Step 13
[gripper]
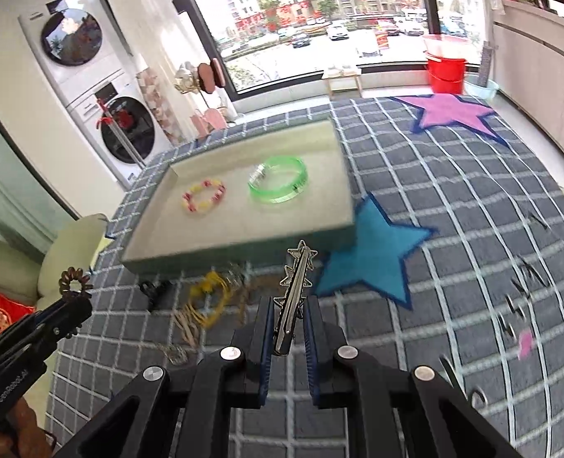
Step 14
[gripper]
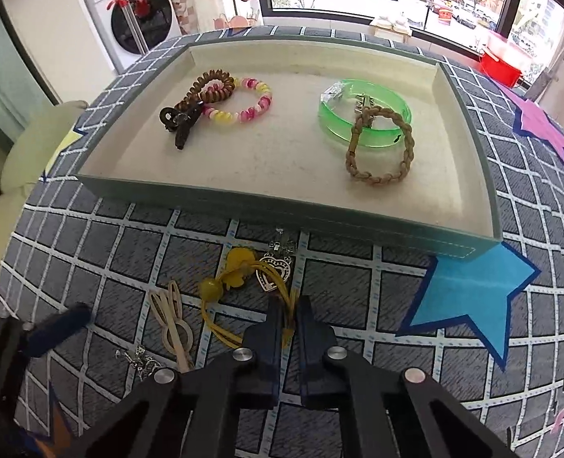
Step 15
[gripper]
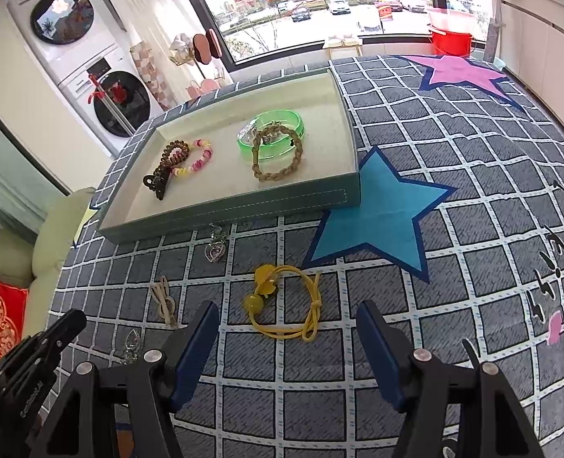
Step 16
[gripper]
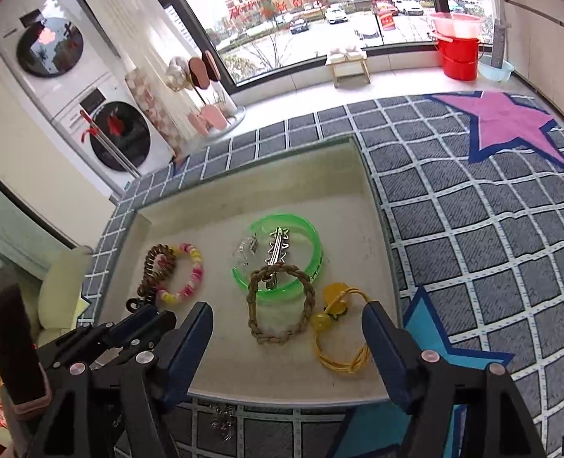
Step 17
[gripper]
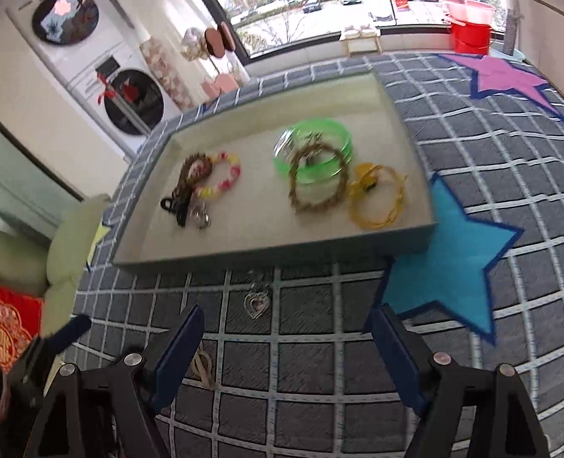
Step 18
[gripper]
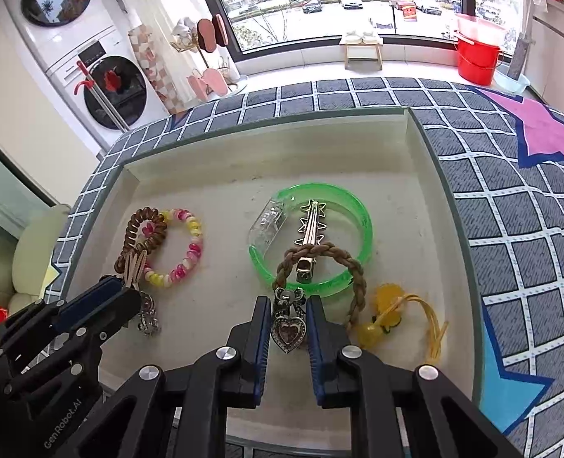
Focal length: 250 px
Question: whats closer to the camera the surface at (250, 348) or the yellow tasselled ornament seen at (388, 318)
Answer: surface at (250, 348)

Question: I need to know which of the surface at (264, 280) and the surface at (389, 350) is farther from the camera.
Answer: surface at (264, 280)

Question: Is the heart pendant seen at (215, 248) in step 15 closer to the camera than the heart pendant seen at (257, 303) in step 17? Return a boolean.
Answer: false

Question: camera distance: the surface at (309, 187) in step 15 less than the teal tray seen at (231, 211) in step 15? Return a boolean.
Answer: true

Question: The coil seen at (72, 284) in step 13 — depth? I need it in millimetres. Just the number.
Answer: 153

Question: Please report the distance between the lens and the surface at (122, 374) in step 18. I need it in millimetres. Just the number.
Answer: 140

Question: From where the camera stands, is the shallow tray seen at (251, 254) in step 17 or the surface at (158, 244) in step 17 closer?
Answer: shallow tray seen at (251, 254) in step 17

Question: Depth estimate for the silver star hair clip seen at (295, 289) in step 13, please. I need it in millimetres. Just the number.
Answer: 127

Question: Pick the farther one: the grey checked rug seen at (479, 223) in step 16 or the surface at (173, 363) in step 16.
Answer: grey checked rug seen at (479, 223) in step 16

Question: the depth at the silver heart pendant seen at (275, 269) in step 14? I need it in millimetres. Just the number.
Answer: 132

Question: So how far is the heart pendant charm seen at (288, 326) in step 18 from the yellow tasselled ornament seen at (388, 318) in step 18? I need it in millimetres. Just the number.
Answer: 52

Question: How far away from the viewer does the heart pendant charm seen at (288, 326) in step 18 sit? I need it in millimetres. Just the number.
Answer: 121

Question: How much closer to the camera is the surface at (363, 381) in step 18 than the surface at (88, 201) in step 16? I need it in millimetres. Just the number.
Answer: 803

